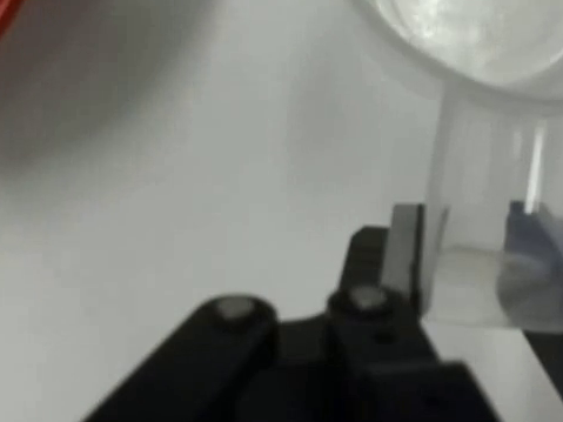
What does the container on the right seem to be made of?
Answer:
Clear plastic or glass
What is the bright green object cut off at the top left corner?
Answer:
It's red, not green; too little shows to identify it.
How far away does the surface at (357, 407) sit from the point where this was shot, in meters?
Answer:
0.110 m.
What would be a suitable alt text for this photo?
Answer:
A blurry close-up of a dark gripper beside a see-through container on a pale surface.
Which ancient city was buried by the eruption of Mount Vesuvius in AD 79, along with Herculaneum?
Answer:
Pompeii
